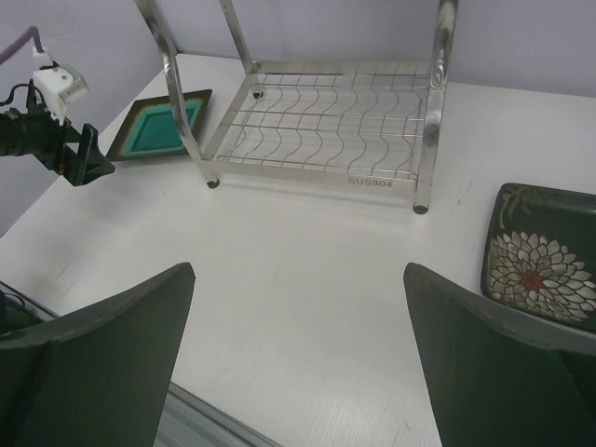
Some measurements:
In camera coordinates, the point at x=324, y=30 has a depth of 0.762 m.
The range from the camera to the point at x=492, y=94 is 0.677 m.
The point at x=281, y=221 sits 0.614 m from the camera.
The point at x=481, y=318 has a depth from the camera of 0.087 m.
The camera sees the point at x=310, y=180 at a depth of 0.580 m.
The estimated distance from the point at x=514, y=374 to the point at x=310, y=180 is 0.519 m.
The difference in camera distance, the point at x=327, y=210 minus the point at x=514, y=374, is 0.534 m.
